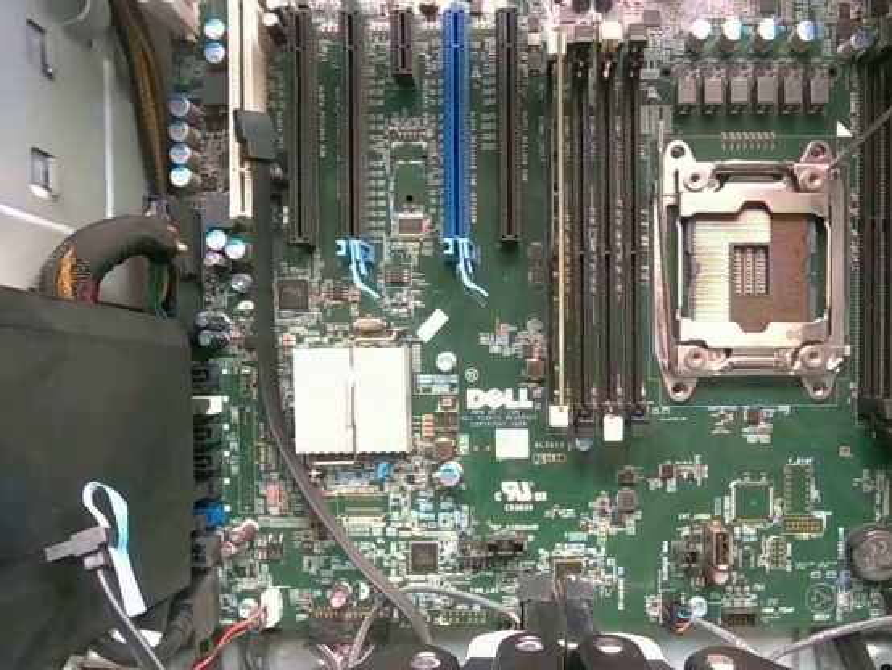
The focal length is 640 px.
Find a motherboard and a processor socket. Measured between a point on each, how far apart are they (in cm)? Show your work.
Motherboard: pixel (602, 321), depth ≈ 25.2 cm
Processor socket: pixel (749, 253), depth ≈ 25.2 cm
Gap in the image plane ≈ 6.5 cm
Depth gap = 25.2 - 25.2 = 0.0 cm
Straight-line distance = √(gap in the image plane² + depth gap²) = √(6.5² + 0.0²) = 6.5 cm
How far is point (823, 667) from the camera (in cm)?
27.5
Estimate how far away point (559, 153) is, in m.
0.250
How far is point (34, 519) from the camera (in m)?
0.157
